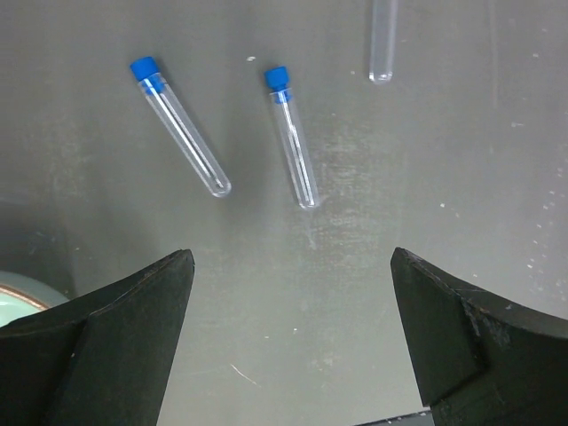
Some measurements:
the green bowl at <18, 302> sideways correction: Left 0.114 m.
